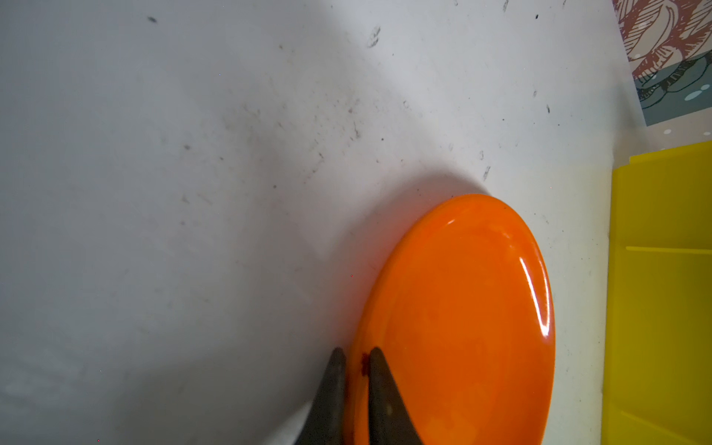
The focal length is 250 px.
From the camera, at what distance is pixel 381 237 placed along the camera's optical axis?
0.109 meters

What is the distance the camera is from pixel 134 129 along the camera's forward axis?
0.066 metres

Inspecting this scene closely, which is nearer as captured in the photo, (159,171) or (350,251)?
(159,171)

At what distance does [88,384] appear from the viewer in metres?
0.061

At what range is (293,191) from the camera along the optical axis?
0.293 feet

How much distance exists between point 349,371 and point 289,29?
120mm

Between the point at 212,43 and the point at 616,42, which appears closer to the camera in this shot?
the point at 212,43

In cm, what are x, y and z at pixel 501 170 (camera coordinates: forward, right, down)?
(16.3, 9.6, -2.9)

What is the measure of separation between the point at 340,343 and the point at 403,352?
3.1 centimetres

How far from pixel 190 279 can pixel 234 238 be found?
0.052 feet

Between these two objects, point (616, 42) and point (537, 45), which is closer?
point (537, 45)

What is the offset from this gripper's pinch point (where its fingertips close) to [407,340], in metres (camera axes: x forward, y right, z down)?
(0.018, 0.025, 0.001)

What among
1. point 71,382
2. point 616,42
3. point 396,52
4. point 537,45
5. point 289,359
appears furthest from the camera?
point 616,42

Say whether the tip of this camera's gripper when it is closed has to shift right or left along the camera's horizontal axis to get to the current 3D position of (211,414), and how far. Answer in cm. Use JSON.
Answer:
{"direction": "left", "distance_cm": 4.2}

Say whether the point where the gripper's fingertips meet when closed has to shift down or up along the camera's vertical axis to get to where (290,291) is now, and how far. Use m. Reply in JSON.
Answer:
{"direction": "up", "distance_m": 0.026}

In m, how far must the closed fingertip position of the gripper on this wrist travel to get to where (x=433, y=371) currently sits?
0.051

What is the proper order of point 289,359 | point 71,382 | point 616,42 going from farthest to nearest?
point 616,42
point 289,359
point 71,382

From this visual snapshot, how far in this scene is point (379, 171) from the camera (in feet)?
0.360

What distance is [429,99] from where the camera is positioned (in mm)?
129

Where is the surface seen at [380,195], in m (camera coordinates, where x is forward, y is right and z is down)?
(0.110, 0.011, -0.009)

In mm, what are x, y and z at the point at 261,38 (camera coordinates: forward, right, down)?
(85, -32, -57)

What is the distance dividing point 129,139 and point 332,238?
0.066 meters

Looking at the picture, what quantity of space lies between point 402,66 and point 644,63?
0.483m

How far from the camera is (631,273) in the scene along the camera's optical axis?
25.7 cm

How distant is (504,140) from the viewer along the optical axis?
0.547 ft

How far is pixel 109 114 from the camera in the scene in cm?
6.4

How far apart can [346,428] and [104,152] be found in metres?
0.103
